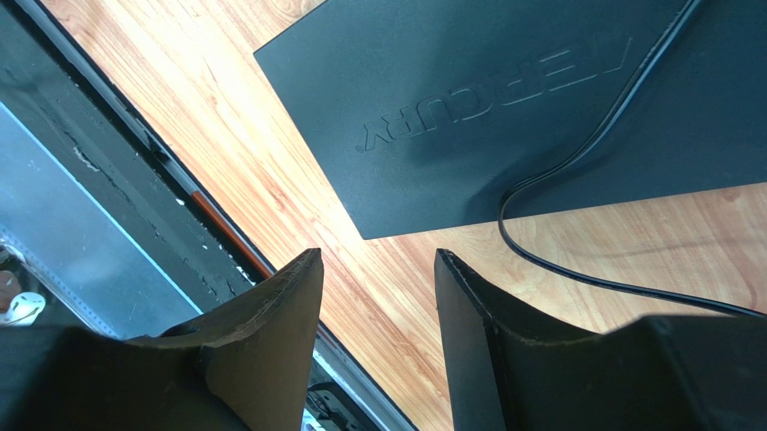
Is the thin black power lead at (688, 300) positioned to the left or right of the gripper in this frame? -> right
